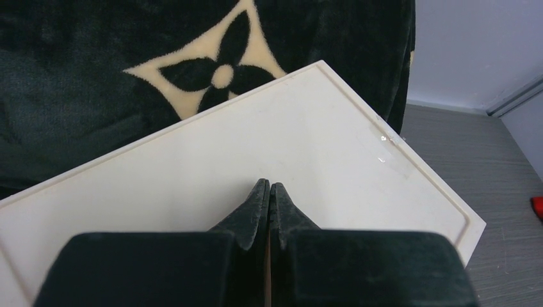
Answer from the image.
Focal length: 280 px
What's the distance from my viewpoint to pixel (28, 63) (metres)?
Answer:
approx. 0.207 metres
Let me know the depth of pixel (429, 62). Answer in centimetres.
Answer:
approx. 59.4 centimetres
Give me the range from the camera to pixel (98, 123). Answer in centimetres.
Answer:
approx. 23.6 centimetres
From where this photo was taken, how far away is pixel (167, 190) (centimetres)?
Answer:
approx. 15.2 centimetres
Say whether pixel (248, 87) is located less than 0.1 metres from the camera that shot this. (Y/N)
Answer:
N
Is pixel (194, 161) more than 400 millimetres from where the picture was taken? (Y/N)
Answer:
N
